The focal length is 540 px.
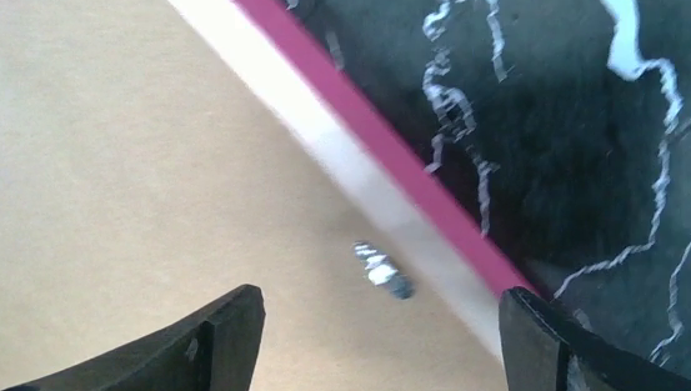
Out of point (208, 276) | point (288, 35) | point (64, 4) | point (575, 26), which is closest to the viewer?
point (575, 26)

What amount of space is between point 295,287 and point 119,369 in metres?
0.107

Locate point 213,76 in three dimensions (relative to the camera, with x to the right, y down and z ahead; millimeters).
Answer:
(-40, -36, 173)

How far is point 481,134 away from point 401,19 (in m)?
0.038

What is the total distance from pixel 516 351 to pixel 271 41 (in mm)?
101

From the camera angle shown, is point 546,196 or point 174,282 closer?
point 546,196

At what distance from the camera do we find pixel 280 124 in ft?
0.557

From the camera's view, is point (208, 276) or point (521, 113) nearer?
point (521, 113)

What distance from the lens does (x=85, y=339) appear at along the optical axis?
269 mm

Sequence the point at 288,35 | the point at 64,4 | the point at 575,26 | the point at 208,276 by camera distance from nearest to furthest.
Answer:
the point at 575,26 → the point at 288,35 → the point at 64,4 → the point at 208,276

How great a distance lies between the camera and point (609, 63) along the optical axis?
0.130 metres

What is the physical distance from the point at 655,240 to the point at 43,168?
22.5 cm

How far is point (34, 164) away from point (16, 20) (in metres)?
0.057

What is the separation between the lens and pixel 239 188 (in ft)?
0.614

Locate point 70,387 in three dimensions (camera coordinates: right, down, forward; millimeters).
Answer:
(-39, 28, 80)

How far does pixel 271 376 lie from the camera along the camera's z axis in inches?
8.63

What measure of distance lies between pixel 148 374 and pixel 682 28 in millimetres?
132

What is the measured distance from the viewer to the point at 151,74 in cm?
18.4

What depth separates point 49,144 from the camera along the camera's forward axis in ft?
0.731

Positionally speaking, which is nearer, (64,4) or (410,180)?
(410,180)

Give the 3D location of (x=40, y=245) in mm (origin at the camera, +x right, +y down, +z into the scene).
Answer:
(-134, 23, 253)

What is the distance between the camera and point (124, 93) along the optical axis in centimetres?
19.4

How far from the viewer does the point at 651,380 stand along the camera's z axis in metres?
0.074
